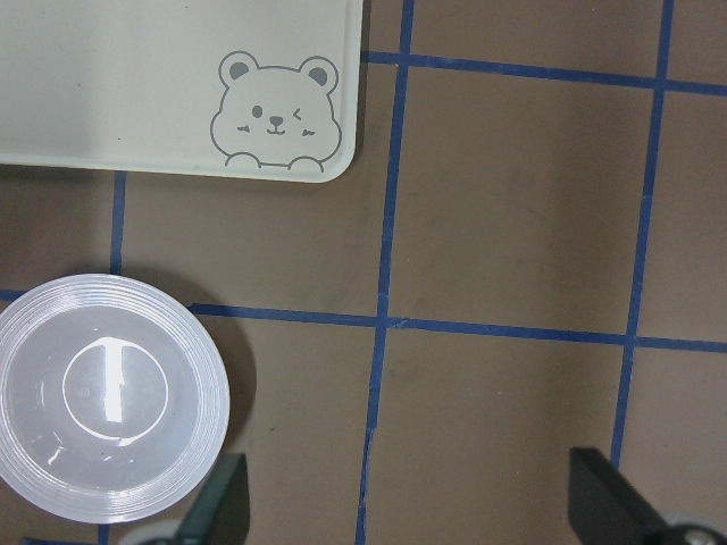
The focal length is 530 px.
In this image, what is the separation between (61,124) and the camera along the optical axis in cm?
46.9

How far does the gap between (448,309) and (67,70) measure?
0.40 meters

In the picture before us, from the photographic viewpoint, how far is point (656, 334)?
505 mm

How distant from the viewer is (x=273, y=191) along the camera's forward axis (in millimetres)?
482

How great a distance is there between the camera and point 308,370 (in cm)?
49.7

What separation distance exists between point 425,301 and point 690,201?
266 mm

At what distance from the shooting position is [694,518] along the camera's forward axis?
52.2 cm

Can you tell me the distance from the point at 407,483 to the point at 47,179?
1.433 ft

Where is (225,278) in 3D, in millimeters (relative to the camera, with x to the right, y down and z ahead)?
(-130, 6, 488)

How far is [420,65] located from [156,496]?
1.500 feet

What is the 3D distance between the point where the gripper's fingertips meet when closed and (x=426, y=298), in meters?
0.34

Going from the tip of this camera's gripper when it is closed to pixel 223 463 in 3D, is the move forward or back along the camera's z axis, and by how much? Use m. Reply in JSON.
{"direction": "back", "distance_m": 0.021}

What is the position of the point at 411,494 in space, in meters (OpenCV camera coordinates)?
(0.044, 0.215, 0.511)

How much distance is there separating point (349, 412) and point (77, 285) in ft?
0.87

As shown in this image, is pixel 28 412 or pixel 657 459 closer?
pixel 28 412

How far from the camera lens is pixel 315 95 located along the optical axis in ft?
1.55

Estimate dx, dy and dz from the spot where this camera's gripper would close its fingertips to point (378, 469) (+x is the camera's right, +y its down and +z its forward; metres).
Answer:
(0.001, 0.132, 0.347)

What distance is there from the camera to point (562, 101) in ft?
1.58

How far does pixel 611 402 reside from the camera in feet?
1.67

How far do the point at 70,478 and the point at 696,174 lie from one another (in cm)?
64.0

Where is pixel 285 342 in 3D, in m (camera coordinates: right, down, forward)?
(-0.075, 0.065, 0.495)

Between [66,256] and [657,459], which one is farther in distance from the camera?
[657,459]

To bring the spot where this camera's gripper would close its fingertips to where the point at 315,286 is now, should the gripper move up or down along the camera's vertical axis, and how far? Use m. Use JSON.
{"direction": "up", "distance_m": 0.044}

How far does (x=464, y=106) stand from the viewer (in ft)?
1.58
